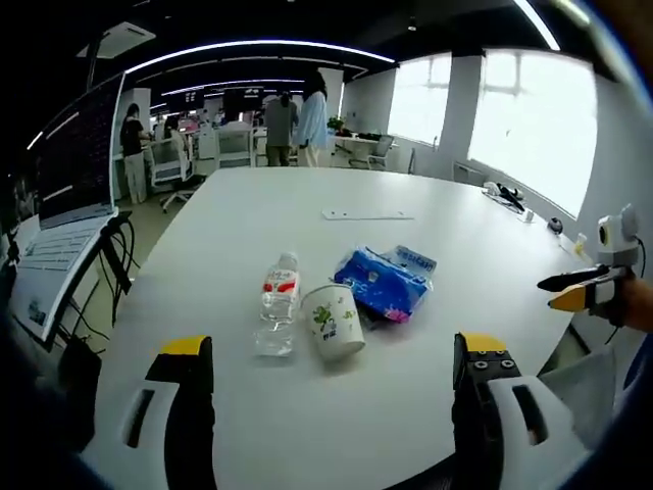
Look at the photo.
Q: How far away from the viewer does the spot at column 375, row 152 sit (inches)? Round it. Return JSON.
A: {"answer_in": 129}
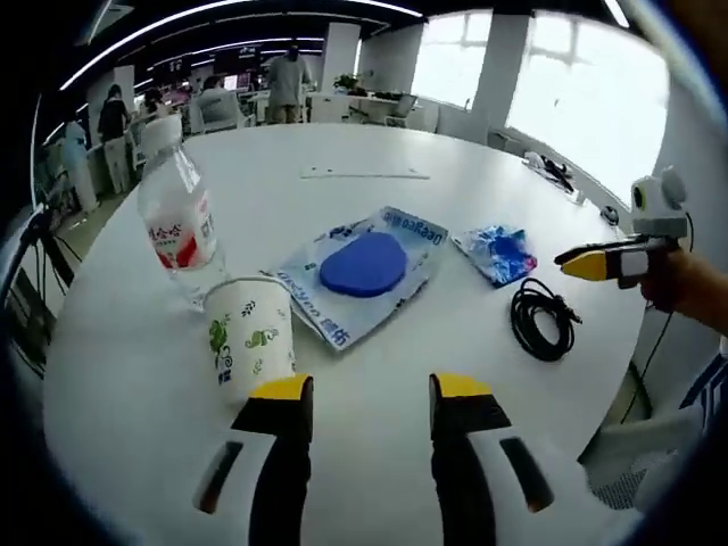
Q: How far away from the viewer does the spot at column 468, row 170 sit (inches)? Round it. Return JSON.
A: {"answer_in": 26}
